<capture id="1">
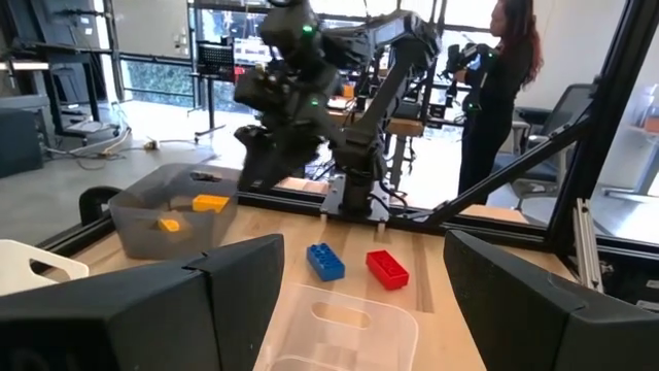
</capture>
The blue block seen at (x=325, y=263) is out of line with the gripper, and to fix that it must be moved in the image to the right.
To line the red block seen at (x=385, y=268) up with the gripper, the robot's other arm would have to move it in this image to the left.
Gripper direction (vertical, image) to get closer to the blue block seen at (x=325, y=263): down.
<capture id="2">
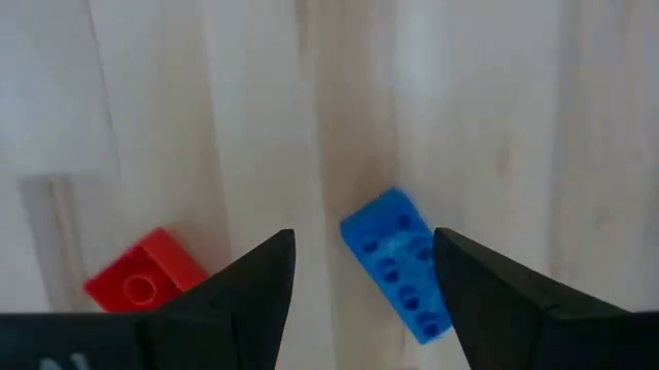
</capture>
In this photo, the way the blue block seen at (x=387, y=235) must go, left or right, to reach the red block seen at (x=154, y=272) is left.
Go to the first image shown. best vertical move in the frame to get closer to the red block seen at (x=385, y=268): down
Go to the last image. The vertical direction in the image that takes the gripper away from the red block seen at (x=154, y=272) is up.
